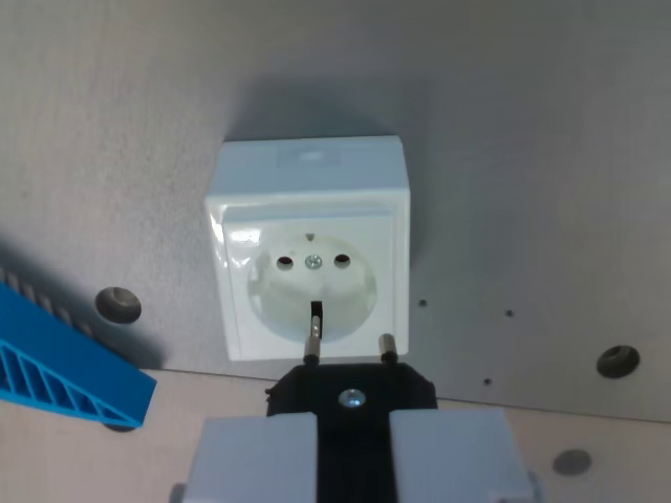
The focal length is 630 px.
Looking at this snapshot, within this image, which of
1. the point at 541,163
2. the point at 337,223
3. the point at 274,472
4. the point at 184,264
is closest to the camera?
the point at 274,472

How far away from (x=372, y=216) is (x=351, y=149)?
0.121 feet

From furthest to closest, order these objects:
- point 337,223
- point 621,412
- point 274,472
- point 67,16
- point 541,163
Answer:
point 621,412
point 541,163
point 67,16
point 337,223
point 274,472

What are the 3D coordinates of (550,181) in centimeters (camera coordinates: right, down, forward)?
(7.9, -2.8, 23.3)

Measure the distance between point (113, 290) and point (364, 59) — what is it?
0.138m

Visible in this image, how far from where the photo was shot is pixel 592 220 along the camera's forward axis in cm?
24.1

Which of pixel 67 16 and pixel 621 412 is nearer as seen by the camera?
pixel 67 16

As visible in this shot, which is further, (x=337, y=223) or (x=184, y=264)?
(x=184, y=264)

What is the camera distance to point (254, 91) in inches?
8.58

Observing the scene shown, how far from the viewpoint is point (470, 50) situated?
0.691 ft

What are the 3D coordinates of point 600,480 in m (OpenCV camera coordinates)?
(0.129, 0.109, 0.311)

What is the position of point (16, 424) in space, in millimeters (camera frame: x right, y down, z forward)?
(-149, 78, 296)

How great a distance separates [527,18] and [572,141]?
0.154 ft

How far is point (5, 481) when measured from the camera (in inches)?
12.41

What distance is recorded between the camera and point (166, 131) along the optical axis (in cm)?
22.6

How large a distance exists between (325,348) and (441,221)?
70 millimetres

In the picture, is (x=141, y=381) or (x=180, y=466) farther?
(x=180, y=466)

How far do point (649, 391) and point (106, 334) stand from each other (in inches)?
9.39

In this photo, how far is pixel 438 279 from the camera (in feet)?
0.834

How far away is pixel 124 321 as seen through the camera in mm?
268

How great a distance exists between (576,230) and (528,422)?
0.099 metres

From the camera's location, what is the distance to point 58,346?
0.808 feet

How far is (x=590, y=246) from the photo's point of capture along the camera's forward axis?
24.6cm
